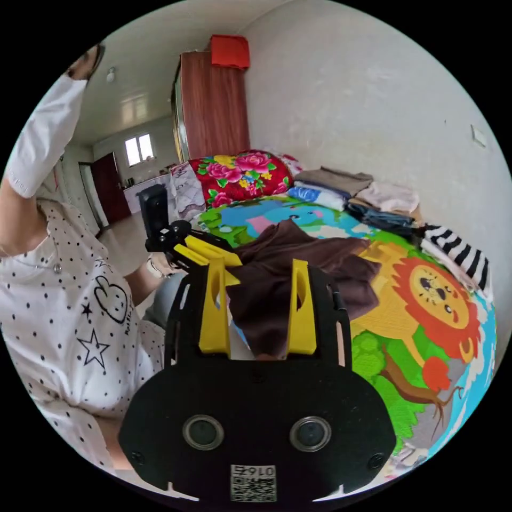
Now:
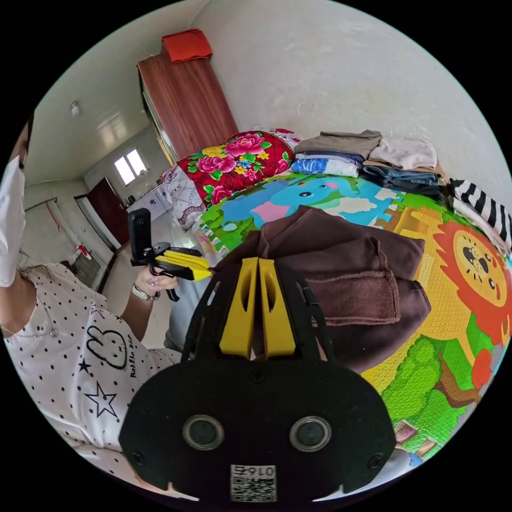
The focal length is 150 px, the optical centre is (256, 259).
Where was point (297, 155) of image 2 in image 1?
[295, 182]
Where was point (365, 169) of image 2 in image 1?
[349, 206]
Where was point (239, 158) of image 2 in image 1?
[245, 172]
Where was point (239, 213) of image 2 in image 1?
[235, 219]
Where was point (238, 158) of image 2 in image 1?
[244, 172]
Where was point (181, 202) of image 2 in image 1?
[185, 198]
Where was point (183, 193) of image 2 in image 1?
[189, 191]
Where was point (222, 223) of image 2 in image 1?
[219, 224]
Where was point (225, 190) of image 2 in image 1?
[227, 198]
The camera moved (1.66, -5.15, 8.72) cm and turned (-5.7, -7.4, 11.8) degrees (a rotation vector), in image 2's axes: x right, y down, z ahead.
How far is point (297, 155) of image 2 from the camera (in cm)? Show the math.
Same point in image 1: (295, 182)
Lens distortion: too large to triangulate
Depth ~ 77.3 cm
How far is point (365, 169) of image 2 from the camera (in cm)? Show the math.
Same point in image 1: (349, 206)
Lens distortion: too large to triangulate
Depth ~ 48.9 cm
